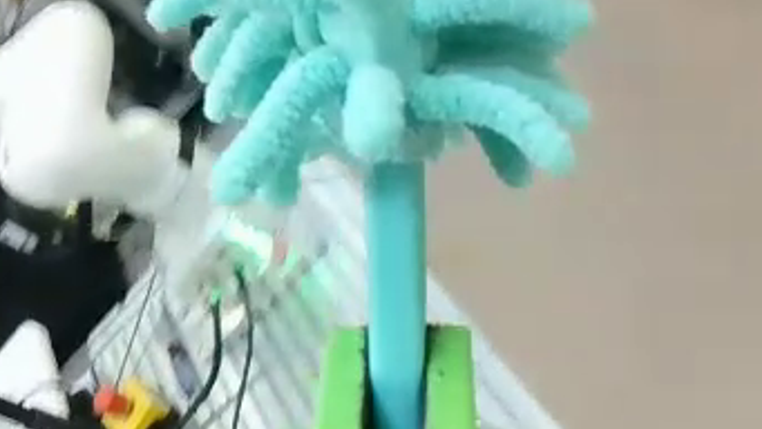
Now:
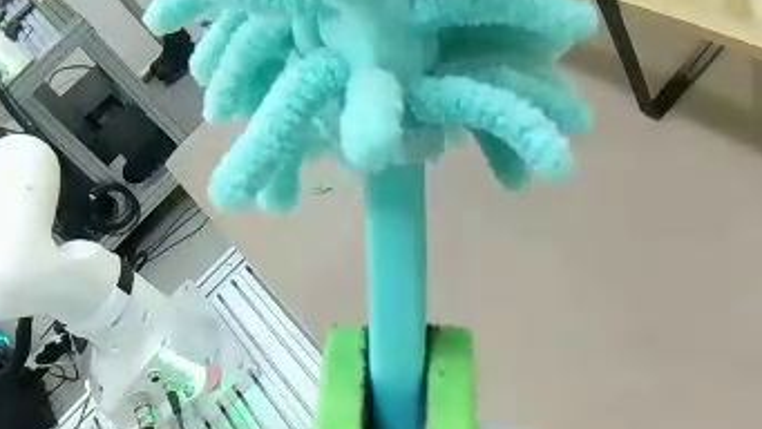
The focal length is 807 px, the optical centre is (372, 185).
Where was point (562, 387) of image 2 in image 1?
[644, 274]
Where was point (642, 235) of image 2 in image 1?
[733, 108]
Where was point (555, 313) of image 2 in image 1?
[638, 191]
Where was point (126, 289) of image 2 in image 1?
[187, 161]
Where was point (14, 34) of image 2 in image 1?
out of view
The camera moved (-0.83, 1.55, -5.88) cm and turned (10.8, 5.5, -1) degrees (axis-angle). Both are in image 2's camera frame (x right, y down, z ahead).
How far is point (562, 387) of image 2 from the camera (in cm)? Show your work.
In image 1: (644, 274)
Lens distortion: too large to triangulate
Depth ~ 65.4 cm
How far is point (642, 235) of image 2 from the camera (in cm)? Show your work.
In image 1: (733, 108)
Lens distortion: too large to triangulate
Depth ~ 70.4 cm
